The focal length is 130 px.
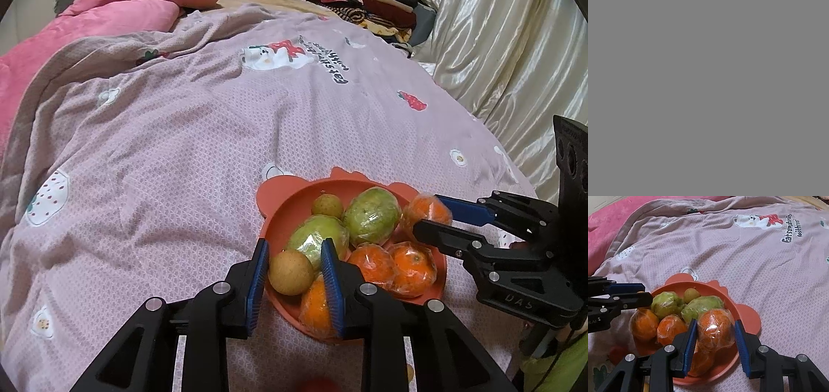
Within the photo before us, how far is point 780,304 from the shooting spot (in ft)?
0.527

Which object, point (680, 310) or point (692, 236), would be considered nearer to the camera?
point (680, 310)

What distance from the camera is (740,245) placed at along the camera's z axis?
0.802 feet

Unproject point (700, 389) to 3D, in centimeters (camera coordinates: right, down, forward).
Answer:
(-1.0, 10.2, 11.7)

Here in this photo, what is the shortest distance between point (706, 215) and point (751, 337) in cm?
36.7

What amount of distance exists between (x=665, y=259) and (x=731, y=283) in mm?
145

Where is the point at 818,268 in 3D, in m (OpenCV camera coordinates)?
(0.204, -0.047, 0.184)

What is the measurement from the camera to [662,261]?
9.98 inches

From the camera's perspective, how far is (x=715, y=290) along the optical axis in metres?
0.175

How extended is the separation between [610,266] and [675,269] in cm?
22.0

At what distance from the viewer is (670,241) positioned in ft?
0.943

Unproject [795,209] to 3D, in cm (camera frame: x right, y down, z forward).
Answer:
(38.3, -37.7, 41.0)

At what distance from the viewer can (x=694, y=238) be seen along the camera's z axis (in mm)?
271

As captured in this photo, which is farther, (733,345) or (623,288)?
(623,288)

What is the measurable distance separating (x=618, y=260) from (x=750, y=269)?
331mm

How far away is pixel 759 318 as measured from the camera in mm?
143

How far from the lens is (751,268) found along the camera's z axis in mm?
208

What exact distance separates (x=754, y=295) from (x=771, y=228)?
229 mm

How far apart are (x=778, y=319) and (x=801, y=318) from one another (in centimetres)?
3.3

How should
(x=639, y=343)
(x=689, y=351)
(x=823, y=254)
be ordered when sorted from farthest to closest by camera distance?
(x=823, y=254) > (x=639, y=343) > (x=689, y=351)

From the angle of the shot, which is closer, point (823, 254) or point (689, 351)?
point (689, 351)

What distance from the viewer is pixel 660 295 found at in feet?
0.560

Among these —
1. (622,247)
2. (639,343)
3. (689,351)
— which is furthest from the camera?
(622,247)
